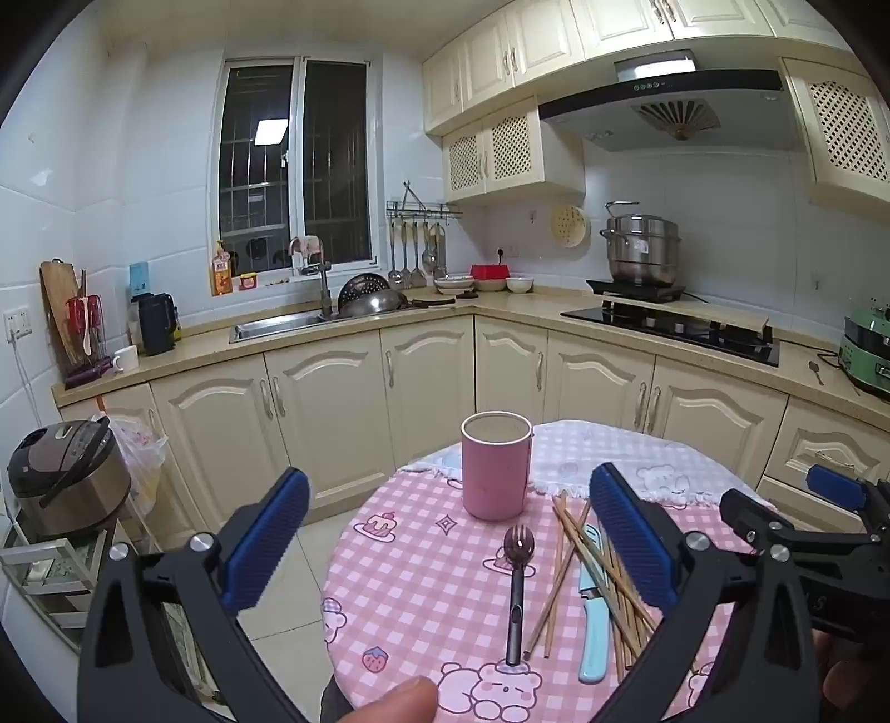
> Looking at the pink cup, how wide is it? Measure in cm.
7.4 centimetres
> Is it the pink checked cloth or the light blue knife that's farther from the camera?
The pink checked cloth
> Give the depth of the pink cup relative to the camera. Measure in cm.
36.5 centimetres
